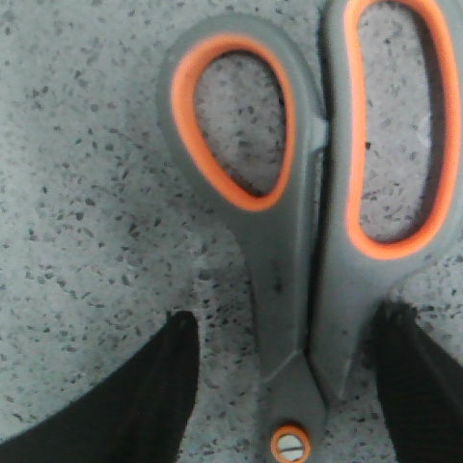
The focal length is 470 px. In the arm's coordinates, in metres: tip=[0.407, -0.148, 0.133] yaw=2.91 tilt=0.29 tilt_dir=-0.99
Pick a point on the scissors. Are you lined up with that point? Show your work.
Scissors: at (316, 304)
Where the gripper would land: (296, 335)
Gap right in the picture: about 0.004 m
Gap up in the picture: about 0.008 m
Picture right, in the arm's axes = (cos(yaw), sin(yaw)) = (cos(2.91), sin(2.91)) = (-0.973, 0.230)
Picture up, in the arm's axes = (-sin(yaw), cos(yaw)) = (-0.230, -0.973)
Move = gap right * picture right + gap up * picture up = 0.004 * (-0.973, 0.230) + 0.008 * (-0.230, -0.973) = (-0.006, -0.007) m
New position = tip + move = (0.407, -0.148) + (-0.006, -0.007) = (0.401, -0.155) m
Distance to move = sqrt((-0.006)^2 + (-0.007)^2) = 0.009 m
Lined up (within 0.02 m)? 0.009 < 0.02, so yes
